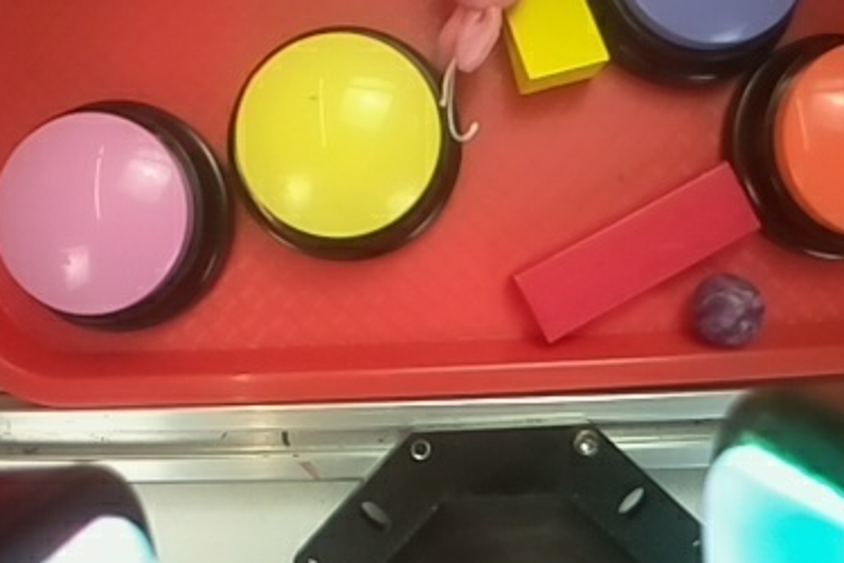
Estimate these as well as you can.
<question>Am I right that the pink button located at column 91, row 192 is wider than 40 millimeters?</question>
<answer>yes</answer>
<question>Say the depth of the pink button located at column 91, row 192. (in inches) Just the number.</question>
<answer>9.8</answer>
